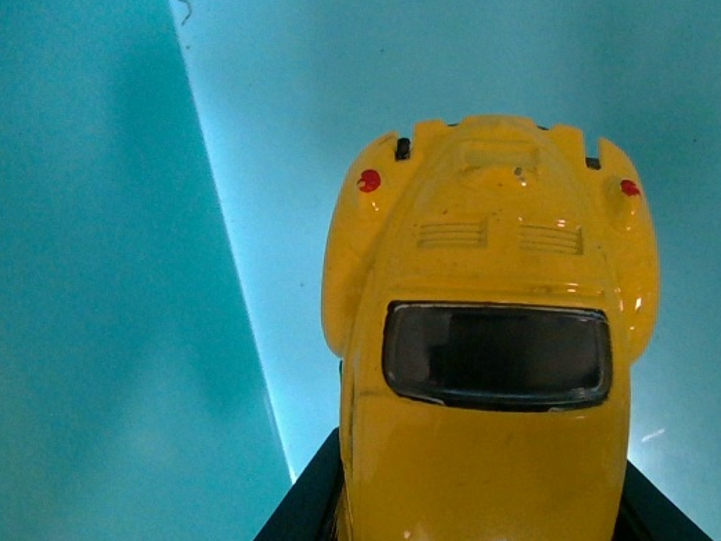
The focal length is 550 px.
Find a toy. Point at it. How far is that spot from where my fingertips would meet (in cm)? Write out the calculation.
Where the fingertips would meet: pixel (452, 431), depth ~ 10.2 cm
Toy: pixel (491, 294), depth ~ 6.6 cm
Ahead = object depth - fingertip depth = 6.6 - 10.2 = -3.6 cm
Right of the fingertips ~ 0.2 cm
Down from the fingertips ~ -2.4 cm
Straight-line distance = sqrt(ahead**2 + right**2 + down**2) = sqrt((-3.6)**2 + 0.2**2 + (-2.4)**2) = 4.3 cm
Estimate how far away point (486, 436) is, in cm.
6.6
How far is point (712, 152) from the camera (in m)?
0.15
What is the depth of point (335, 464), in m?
0.08
